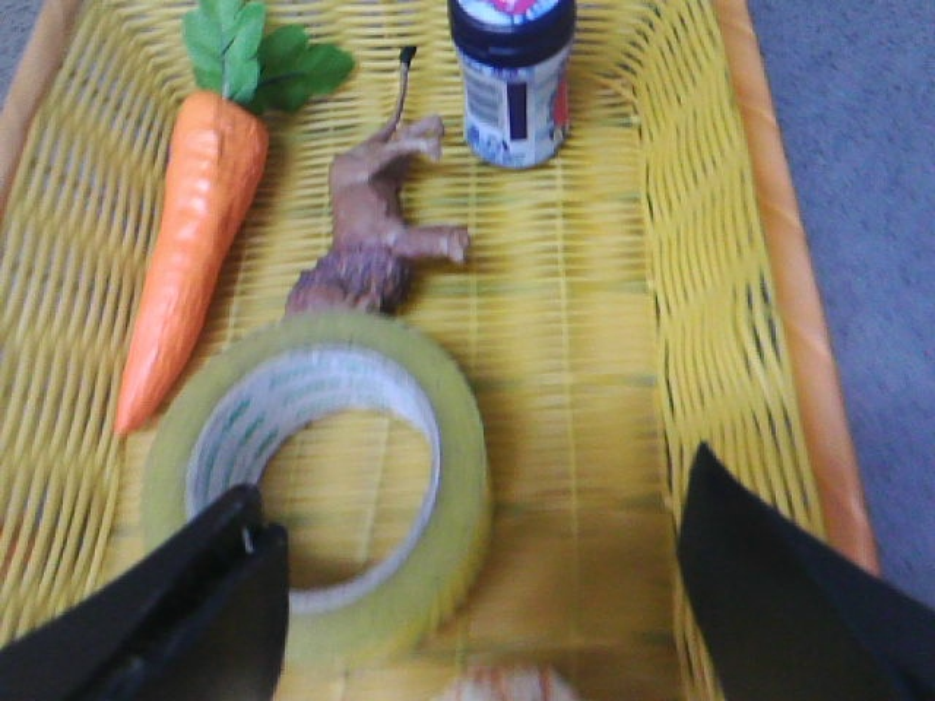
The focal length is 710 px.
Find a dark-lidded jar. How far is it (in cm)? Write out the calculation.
Pixel: (512, 43)
Endpoints: (463, 83), (566, 83)
Size in the image = 566 − 463 = 103 px
Actual size ≈ 4.1 cm
Depth = focal length × actual size ÷ size in the image = 710 × 4.1 ÷ 103 = 28.3 cm
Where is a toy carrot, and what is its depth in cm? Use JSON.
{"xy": [249, 72], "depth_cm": 30.6}
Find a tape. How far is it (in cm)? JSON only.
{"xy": [313, 365], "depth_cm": 25.2}
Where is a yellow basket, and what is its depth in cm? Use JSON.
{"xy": [628, 320], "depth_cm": 29.5}
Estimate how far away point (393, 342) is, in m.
0.25
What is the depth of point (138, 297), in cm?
30.0
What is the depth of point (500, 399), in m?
0.28
